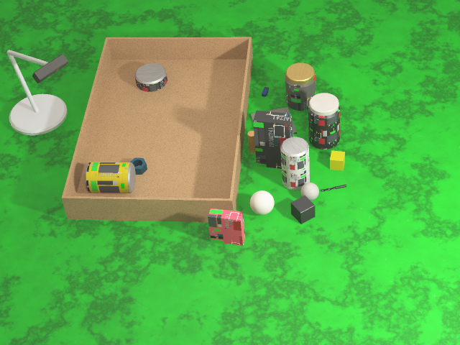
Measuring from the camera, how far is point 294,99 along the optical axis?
2.612m

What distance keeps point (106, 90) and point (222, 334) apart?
2.854 ft

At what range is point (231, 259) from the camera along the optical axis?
2.309m

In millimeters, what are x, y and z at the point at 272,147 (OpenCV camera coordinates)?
(103, -60, 2452)

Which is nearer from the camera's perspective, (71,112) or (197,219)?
(197,219)

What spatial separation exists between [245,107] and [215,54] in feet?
0.843

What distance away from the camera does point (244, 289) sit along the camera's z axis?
2.247m

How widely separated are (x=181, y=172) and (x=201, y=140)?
119mm

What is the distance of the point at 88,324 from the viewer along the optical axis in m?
2.211

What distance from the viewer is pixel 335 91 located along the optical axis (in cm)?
268.4

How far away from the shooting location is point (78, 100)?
273.3cm

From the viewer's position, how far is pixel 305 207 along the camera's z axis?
92.51 inches

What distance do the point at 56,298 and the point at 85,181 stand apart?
0.312 m

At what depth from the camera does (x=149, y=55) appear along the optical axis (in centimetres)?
282.0

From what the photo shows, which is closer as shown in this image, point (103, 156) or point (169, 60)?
point (103, 156)

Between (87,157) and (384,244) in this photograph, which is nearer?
(384,244)

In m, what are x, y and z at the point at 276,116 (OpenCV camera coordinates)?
(0.109, -0.133, 2.407)
